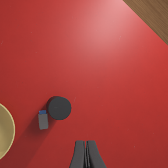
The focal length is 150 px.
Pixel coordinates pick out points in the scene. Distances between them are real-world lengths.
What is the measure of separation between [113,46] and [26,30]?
0.877ft

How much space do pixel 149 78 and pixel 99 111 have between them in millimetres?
214

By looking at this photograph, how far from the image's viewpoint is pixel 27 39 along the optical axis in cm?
39.3

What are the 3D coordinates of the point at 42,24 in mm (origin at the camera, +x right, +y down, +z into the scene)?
(-119, -170, 408)

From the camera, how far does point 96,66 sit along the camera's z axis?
453 mm

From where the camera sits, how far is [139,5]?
1405mm

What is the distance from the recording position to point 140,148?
485mm

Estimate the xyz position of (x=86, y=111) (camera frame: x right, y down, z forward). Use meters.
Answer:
(0.008, 0.083, 0.435)

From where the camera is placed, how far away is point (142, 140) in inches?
19.25

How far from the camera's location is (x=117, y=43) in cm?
48.1

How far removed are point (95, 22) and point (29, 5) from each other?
0.199 metres

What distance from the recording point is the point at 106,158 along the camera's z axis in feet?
1.465

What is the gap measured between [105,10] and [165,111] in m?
0.397

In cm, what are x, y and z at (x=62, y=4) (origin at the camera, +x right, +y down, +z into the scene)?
(-6.3, -23.4, 43.0)

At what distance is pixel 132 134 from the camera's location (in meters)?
0.479

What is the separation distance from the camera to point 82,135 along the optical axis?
16.83 inches

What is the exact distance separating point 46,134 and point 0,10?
355mm
